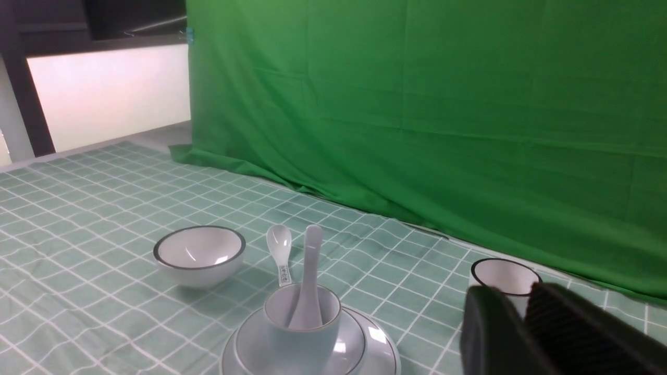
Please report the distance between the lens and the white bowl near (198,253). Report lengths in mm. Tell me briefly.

About 633mm from the camera.

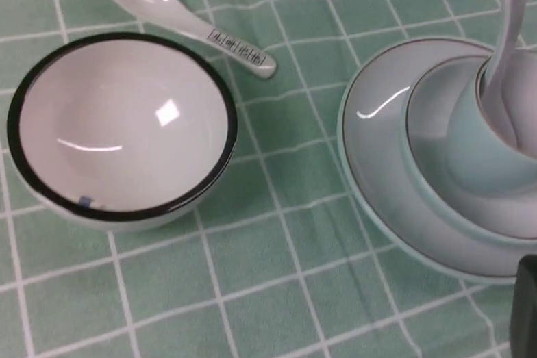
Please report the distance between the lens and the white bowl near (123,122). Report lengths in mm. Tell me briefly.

About 348mm from the camera.

